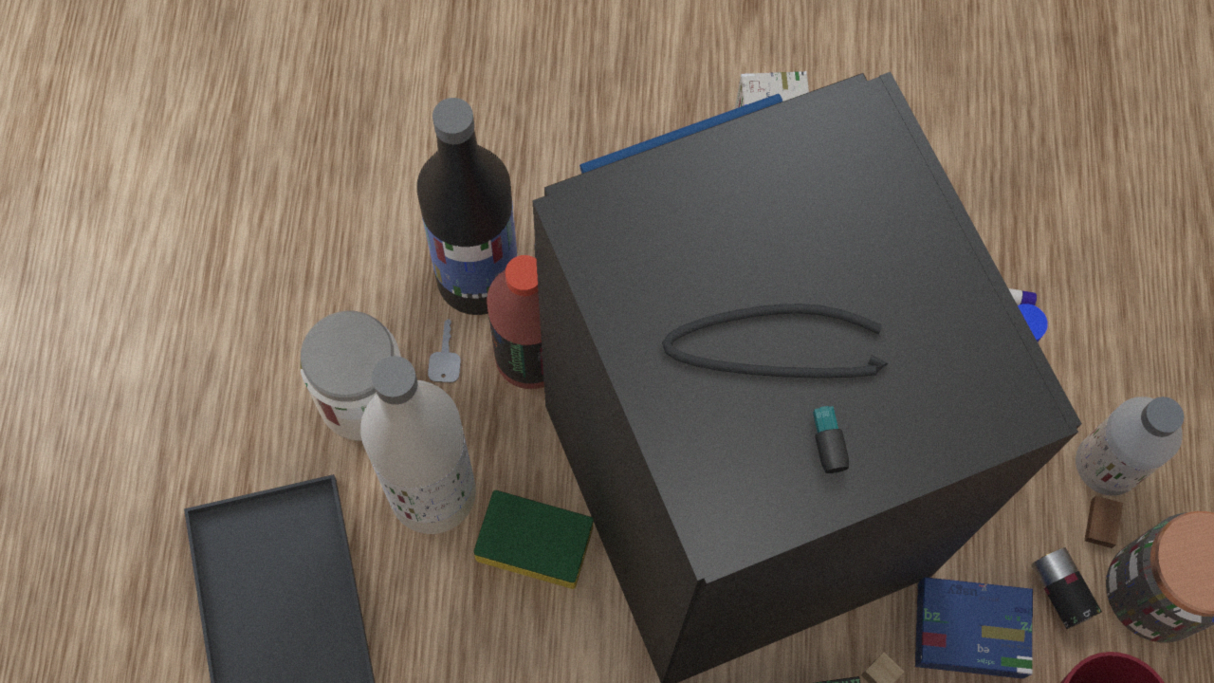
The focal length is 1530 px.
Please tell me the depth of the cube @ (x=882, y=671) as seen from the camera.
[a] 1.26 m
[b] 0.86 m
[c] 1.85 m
a
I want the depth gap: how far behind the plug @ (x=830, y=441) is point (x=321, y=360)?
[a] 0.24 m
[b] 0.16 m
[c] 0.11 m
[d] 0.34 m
d
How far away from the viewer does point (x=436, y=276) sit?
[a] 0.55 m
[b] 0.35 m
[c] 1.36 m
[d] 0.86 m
c
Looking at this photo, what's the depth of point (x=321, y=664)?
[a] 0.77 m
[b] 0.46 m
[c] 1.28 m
c
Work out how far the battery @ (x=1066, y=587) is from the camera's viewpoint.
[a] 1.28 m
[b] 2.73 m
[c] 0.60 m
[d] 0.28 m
a
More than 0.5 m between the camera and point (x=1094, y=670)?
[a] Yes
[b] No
a
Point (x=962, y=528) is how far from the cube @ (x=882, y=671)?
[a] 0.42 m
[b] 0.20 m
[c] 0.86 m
b
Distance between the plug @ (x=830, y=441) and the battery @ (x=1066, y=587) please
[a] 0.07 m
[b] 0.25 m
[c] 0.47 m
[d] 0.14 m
c
